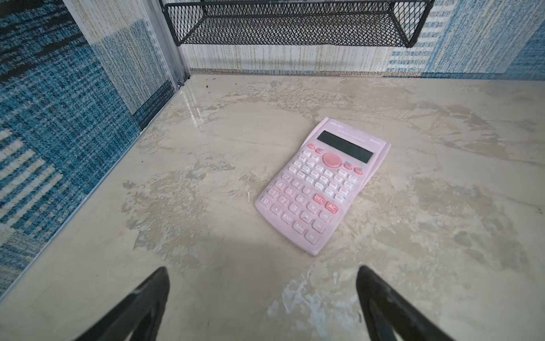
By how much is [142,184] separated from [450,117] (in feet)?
1.353

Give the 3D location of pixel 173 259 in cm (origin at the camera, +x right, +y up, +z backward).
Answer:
(-7.9, -7.8, -16.8)

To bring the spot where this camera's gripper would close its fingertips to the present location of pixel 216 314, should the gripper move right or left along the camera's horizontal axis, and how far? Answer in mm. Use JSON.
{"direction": "left", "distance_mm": 34}

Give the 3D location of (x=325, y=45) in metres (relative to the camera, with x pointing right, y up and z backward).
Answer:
(0.114, 0.205, -0.350)

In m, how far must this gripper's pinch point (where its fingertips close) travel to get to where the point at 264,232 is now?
0.082

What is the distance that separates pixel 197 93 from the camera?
1.160 ft

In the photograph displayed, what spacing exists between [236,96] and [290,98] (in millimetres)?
95

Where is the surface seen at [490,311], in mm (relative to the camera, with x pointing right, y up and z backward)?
(159, -96, -134)

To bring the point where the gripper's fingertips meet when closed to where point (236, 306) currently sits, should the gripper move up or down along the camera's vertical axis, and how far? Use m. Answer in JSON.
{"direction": "down", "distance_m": 0.048}

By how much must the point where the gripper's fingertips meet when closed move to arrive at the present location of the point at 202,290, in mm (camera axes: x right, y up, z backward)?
(-48, -42, -55)

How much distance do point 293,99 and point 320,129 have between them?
99 mm

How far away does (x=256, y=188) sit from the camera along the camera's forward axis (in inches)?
8.24

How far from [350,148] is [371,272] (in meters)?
0.153

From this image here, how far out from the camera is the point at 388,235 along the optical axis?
0.169 m

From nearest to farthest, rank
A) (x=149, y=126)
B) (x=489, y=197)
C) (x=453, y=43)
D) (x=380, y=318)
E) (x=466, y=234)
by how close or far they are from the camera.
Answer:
1. (x=380, y=318)
2. (x=466, y=234)
3. (x=489, y=197)
4. (x=149, y=126)
5. (x=453, y=43)

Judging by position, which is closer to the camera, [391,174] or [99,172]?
[391,174]

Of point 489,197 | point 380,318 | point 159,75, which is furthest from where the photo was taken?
point 159,75

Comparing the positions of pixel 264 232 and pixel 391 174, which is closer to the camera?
pixel 264 232

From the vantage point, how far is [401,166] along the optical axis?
21.5 centimetres

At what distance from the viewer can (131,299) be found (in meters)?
0.066

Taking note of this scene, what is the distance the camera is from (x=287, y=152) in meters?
0.240

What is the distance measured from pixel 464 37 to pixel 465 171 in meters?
0.254

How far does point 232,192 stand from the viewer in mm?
208

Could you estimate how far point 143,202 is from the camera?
8.19 inches

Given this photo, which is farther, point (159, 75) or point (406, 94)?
point (159, 75)

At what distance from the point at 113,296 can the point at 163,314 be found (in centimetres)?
11.0

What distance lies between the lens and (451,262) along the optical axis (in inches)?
6.05
